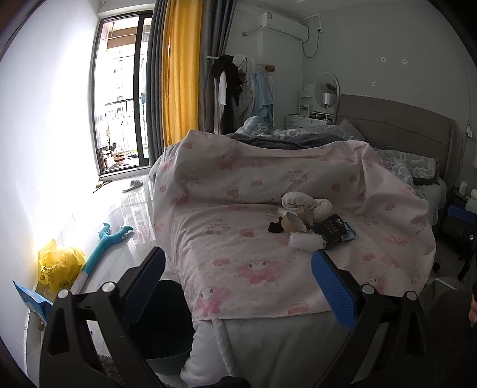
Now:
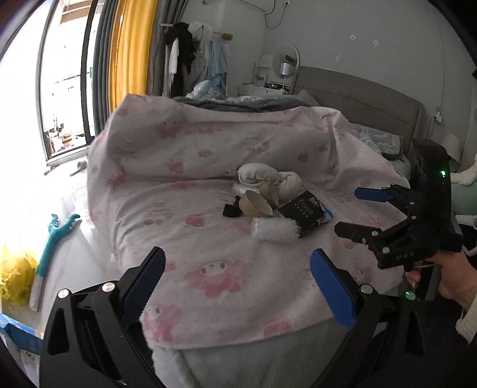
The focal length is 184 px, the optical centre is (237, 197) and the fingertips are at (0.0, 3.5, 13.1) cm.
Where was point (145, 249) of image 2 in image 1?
[207, 251]
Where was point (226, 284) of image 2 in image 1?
[265, 276]
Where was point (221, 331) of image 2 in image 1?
[257, 307]
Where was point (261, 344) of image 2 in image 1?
[284, 320]
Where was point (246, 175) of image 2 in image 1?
[288, 201]
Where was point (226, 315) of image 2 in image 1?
[262, 297]
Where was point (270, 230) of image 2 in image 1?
[301, 241]
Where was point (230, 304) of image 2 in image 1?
[266, 289]
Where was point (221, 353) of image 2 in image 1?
[254, 324]
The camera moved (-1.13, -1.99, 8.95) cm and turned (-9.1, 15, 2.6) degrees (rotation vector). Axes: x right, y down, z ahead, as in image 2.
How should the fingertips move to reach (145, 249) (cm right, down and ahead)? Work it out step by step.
In image 1: (207, 251)
Lens distortion: too large to triangulate
Depth by eye: about 21.9 cm
Right of the camera: about -12.3 cm
Down from the camera: about 7.0 cm
From the fingertips = (right, down, depth) - fingertips = (-12.3, 7.0, 21.9) - (0.0, 3.5, 13.1) = (-12.3, 3.5, 8.8) cm
Between the fingers? no
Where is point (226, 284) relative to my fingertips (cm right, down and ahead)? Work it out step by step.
In image 1: (265, 276)
Lens distortion: small
With the camera's turn undone = (265, 276) rotated by (9.1, -15, -2.6) degrees = (219, 243)
Parallax in y = 243 - 284 = -41 px
Pixels from centre = 243 - 197 = 46 px
Depth = (focal length * move down - pixels from centre * move ahead) / parallax = (184 * (-1.99) - 46 * 8.95) / (-41) = (-366.16 - 411.7) / (-41) = -777.86 / (-41) = 19.0 cm
Right of the camera: about -1.2 cm
Down from the camera: about 9.7 cm
From the fingertips = (right, down, depth) - fingertips = (-1.2, 9.7, 19.0) - (0.0, 3.5, 13.1) = (-1.2, 6.2, 5.9) cm
Between the fingers? no
